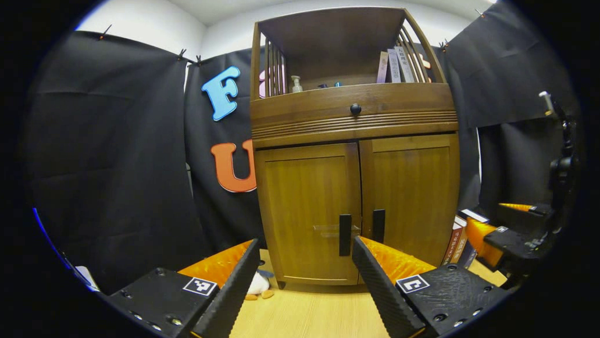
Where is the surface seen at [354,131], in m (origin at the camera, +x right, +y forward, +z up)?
(0.121, 0.393, 0.093)

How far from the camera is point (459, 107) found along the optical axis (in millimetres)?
754

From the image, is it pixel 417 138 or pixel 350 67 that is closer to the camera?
pixel 417 138

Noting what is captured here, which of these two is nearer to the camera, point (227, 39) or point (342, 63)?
point (342, 63)

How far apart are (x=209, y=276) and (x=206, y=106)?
41.68 inches

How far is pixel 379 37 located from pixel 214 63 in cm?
93.4

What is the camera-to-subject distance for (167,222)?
710 millimetres

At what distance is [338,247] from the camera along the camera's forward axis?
0.444 metres

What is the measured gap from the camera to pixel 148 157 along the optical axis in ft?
2.183

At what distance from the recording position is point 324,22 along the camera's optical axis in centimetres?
47.2

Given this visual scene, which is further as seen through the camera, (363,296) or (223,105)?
(223,105)

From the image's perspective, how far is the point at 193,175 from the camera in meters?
0.923

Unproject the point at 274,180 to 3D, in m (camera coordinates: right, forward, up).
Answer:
(-0.063, 0.461, -0.033)

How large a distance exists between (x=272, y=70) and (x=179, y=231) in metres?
0.941

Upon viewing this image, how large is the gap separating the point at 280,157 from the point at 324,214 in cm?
19.1

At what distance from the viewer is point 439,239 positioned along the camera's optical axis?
374 mm

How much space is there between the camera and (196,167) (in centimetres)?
91.4
